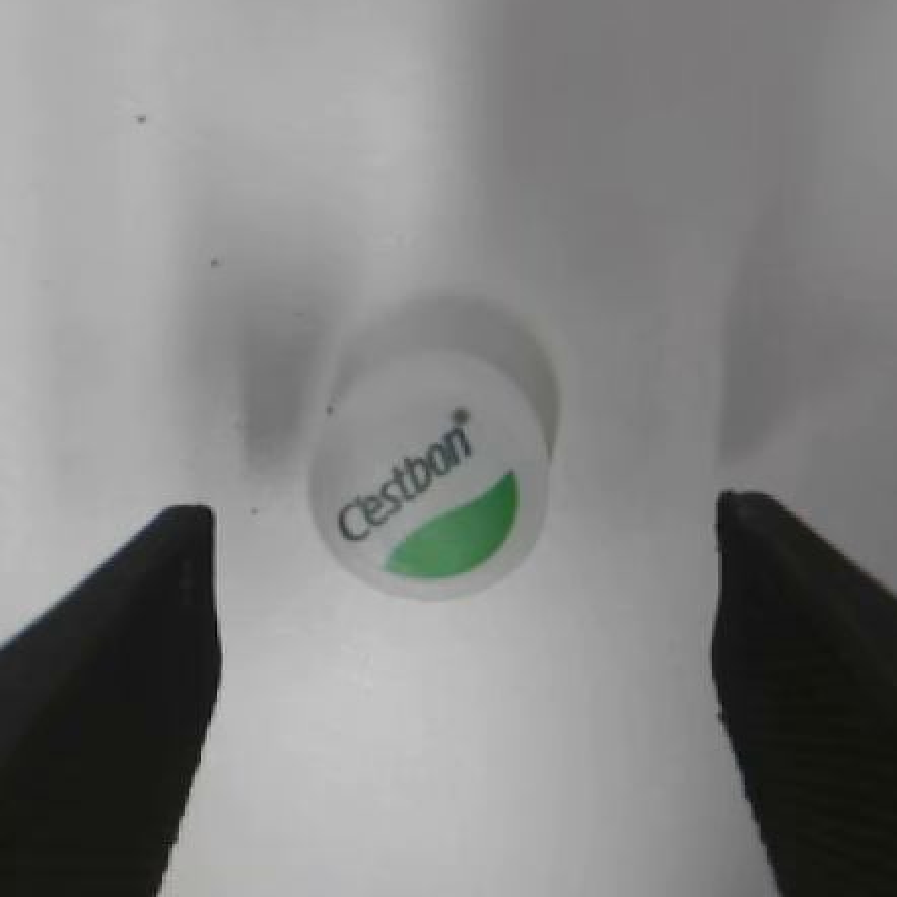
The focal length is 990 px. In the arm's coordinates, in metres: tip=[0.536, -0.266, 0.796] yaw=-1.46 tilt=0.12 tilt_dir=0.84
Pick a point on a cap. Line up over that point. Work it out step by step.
Cap: at (433, 473)
Where the gripper would land: (465, 579)
Error right in the picture ≈ -0.004 m
Error up in the picture ≈ 0.013 m
Picture right, in the arm's axes = (cos(yaw), sin(yaw)) = (cos(-1.46), sin(-1.46)) = (0.111, -0.994)
Picture up, in the arm's axes = (-sin(yaw), cos(yaw)) = (0.994, 0.111)
Move = error right × picture right + error up × picture up = -0.004 × (0.111, -0.994) + 0.013 × (0.994, 0.111) = (0.012, 0.005) m
Target = tip + move = (0.536, -0.266) + (0.012, 0.005) = (0.548, -0.261) m
Distance to move = √(0.012² + 0.005²) = 0.013 m
Lined up before the move (within 0.02 m)? 0.013 < 0.02, so yes
